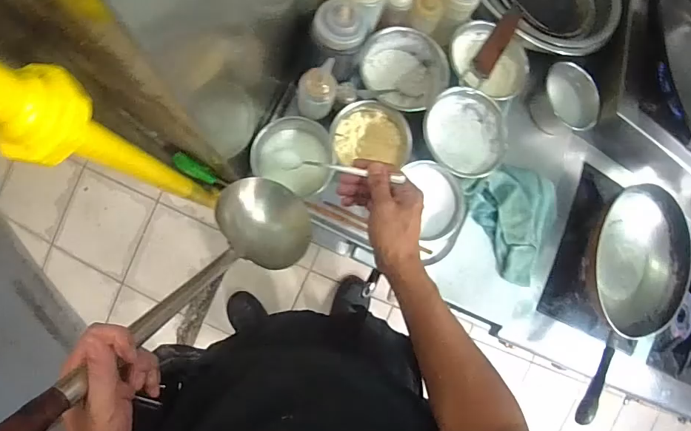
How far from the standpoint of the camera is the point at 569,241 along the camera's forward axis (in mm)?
793

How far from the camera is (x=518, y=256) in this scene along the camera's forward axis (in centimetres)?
74.5

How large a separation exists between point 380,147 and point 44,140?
551 millimetres

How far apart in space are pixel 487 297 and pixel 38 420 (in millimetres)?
704

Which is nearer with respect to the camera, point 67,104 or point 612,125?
point 67,104

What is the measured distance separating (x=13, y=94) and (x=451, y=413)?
0.46m

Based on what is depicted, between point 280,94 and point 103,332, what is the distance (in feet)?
1.68

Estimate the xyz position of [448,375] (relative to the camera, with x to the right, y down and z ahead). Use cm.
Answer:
(11.0, 16.3, 44.4)

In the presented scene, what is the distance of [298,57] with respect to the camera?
693mm

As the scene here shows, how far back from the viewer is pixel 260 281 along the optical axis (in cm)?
143.6

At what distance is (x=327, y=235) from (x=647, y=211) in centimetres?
65.9

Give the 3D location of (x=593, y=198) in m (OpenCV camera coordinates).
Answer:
(0.492, -0.030, 0.802)

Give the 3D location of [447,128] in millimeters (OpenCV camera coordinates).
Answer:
(173, -142, 742)

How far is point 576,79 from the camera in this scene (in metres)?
0.71

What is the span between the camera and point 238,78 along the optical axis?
64.1 cm

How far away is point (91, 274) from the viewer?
1368mm

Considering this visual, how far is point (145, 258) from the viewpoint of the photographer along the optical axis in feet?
4.50

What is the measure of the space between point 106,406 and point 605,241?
2.885ft

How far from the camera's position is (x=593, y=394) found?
24.87 inches
